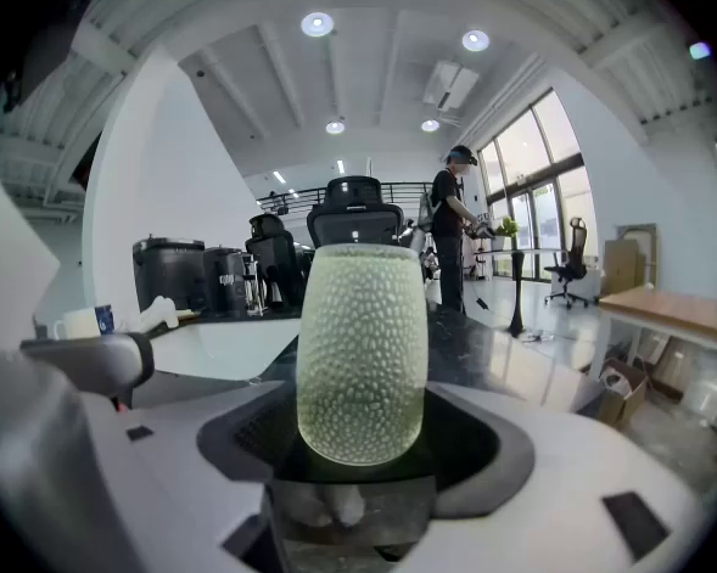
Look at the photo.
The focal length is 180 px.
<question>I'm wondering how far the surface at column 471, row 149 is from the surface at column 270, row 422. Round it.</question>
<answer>approximately 479 centimetres</answer>
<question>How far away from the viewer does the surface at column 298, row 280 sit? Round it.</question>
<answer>approximately 131 centimetres</answer>
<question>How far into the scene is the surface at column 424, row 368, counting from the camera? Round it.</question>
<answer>approximately 9 centimetres</answer>
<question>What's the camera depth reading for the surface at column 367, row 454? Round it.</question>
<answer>approximately 8 centimetres</answer>
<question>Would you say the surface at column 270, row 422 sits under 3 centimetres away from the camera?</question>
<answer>no</answer>
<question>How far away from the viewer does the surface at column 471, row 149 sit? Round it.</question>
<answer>approximately 299 centimetres</answer>
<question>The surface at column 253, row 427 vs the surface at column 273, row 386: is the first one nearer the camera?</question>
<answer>yes</answer>
